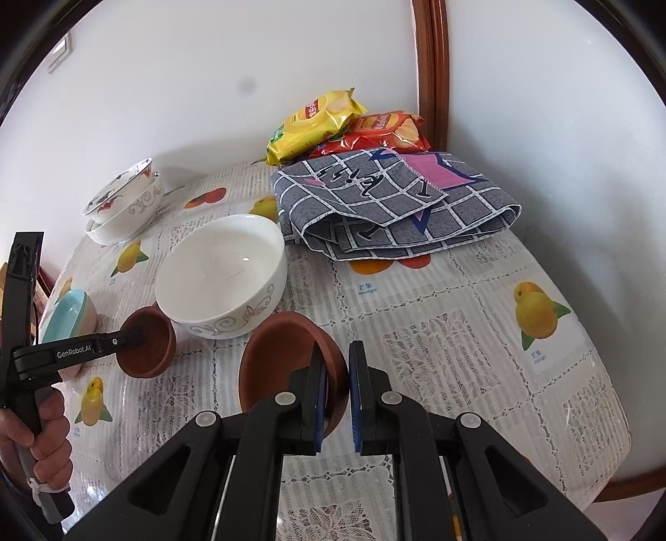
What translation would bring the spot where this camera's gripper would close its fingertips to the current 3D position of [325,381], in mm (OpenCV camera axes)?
(-6, 0, -38)

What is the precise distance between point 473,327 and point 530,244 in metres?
0.301

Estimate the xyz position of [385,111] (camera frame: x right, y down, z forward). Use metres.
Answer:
(0.107, -0.395, 0.485)

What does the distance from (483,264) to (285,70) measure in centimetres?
49.8

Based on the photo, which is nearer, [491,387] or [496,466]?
[496,466]

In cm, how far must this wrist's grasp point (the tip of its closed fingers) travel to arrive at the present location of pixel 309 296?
11.4

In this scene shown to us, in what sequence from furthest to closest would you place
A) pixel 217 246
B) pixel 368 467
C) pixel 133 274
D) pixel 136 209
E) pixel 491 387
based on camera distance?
pixel 136 209 → pixel 133 274 → pixel 217 246 → pixel 491 387 → pixel 368 467

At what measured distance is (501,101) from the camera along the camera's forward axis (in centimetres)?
29.5

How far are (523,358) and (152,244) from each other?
0.487 m

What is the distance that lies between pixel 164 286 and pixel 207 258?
0.192ft

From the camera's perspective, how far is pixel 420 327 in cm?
20.4

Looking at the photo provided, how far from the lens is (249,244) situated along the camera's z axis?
0.237 meters

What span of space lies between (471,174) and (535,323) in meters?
0.205

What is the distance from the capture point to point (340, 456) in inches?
5.75

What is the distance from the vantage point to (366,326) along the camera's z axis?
8.31 inches

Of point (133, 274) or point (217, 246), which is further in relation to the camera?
point (133, 274)

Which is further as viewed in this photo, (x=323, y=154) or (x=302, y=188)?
(x=323, y=154)

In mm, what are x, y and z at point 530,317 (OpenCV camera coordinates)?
(181, 32, 192)

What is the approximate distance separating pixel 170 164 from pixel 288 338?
1.798 feet

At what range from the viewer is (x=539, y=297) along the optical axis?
0.202 m

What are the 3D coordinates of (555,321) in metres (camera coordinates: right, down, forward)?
(0.212, 0.037, 0.182)

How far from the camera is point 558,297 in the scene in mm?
198

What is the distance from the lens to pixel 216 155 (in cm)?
46.0

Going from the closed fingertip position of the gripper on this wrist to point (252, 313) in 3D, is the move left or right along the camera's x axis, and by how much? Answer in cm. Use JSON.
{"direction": "left", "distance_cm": 6.3}

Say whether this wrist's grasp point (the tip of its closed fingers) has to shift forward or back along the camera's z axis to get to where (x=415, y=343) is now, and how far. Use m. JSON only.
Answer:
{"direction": "forward", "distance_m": 0.066}

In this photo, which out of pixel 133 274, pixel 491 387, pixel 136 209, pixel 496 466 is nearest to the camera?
pixel 496 466

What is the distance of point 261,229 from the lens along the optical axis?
0.741ft
